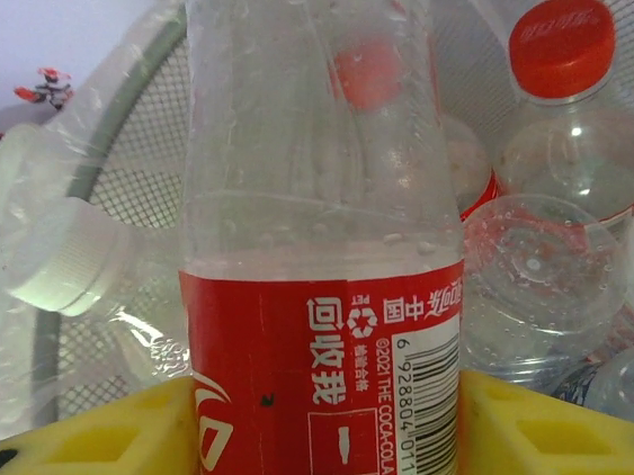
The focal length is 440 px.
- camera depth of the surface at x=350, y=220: 7 centimetres
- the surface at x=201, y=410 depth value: 8 centimetres
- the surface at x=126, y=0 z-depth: 37 centimetres
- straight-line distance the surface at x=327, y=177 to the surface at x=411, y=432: 4 centimetres
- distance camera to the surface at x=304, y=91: 8 centimetres
